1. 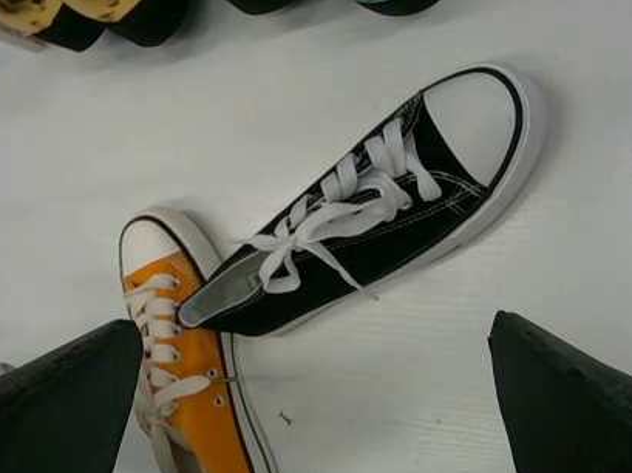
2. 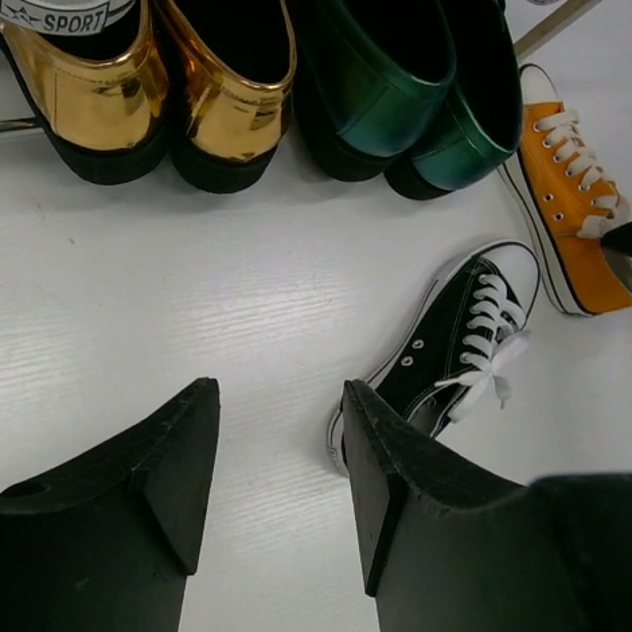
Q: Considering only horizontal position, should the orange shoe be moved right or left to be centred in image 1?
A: Right.
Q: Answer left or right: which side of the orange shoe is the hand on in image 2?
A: Left.
